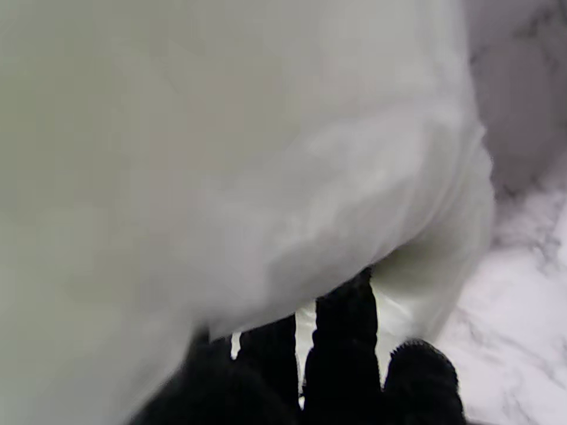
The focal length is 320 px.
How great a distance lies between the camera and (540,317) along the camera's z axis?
193 millimetres

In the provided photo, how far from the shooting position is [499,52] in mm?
108

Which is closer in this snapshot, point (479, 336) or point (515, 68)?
point (515, 68)

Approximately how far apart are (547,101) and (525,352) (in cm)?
19.2

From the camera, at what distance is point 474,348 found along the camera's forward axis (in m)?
0.24

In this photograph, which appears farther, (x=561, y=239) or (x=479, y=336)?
(x=479, y=336)

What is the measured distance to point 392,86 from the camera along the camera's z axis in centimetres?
11.3

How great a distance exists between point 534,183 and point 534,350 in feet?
0.49

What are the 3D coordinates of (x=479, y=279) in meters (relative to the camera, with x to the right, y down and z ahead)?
(0.113, 0.039, 0.187)

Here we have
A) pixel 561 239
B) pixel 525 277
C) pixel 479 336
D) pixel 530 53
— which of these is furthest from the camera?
pixel 479 336

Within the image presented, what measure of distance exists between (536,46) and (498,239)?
0.09m

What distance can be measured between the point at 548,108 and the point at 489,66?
1.02 inches

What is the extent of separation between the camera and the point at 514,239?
15.9 cm

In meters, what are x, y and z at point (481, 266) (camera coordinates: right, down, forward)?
(0.108, 0.030, 0.179)

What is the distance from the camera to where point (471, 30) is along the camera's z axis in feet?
0.35

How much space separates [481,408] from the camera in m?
0.32

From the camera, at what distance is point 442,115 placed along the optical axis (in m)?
0.12

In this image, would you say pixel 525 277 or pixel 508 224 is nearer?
pixel 508 224

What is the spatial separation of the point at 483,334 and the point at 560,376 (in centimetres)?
7.0

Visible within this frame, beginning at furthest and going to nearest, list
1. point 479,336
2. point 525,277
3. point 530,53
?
1. point 479,336
2. point 525,277
3. point 530,53

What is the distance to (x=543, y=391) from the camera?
254 millimetres

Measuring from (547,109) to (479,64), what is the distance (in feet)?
0.10

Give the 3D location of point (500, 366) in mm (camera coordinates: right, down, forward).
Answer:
(168, 120, 248)
